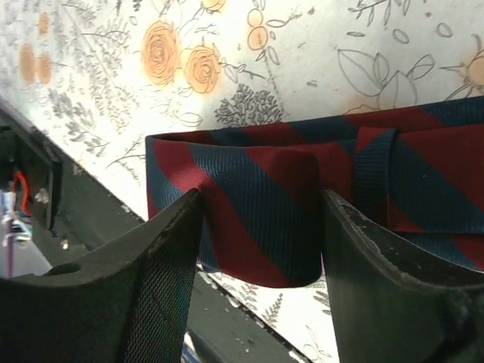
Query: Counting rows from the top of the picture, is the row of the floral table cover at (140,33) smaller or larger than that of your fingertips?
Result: smaller
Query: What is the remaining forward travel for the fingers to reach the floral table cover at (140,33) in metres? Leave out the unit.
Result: 0.14
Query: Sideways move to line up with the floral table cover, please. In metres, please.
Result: 0.08 left
